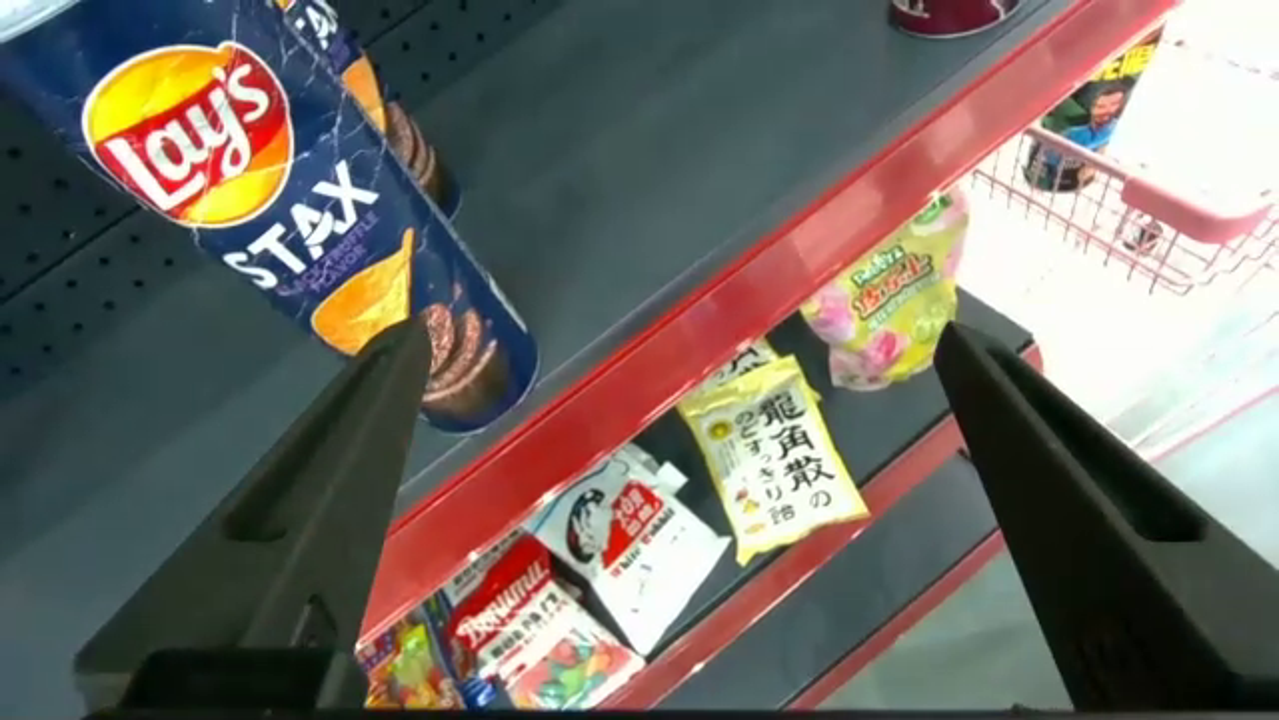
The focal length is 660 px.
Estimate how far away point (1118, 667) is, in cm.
8.1
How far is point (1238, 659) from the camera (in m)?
0.07
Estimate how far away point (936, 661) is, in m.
1.00
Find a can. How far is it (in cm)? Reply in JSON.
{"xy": [174, 89], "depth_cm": 16.5}
